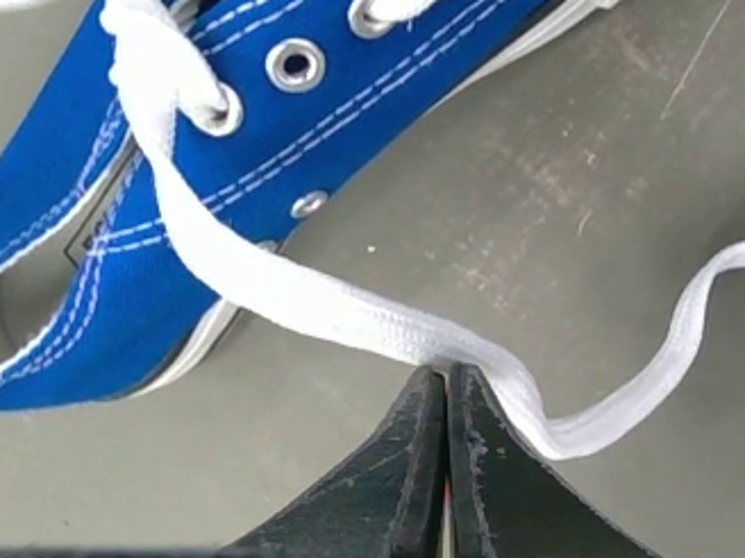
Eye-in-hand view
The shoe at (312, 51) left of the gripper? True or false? True
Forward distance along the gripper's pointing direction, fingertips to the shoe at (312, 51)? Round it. 4 centimeters
